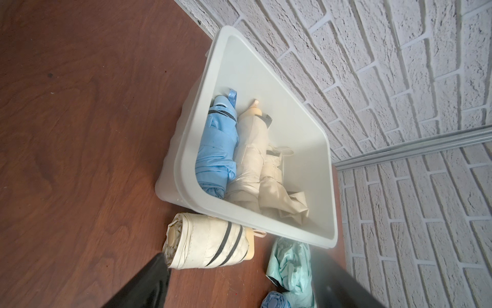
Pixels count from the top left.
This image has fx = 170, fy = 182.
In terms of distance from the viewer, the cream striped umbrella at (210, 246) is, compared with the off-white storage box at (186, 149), farther.
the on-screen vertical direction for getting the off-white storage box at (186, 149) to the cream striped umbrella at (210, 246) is down
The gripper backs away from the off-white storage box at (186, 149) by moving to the right.
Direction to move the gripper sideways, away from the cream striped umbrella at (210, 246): right.
